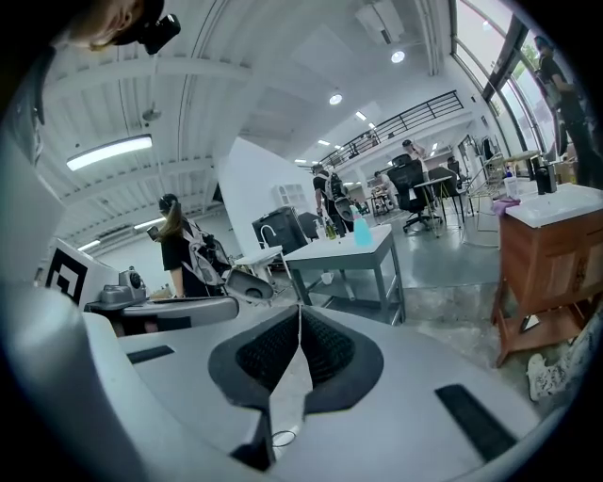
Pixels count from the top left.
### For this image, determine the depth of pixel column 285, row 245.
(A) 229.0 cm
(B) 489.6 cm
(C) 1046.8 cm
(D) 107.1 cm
A

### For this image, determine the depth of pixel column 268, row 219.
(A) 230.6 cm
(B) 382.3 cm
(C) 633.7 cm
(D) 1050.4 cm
A

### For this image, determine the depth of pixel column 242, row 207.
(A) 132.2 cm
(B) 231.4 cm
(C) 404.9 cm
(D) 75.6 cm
B

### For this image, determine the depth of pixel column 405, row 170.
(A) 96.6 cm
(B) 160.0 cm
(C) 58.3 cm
B

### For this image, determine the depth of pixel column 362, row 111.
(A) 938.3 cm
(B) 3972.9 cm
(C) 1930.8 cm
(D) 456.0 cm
D

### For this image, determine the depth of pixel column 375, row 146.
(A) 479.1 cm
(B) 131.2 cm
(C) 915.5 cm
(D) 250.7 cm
A

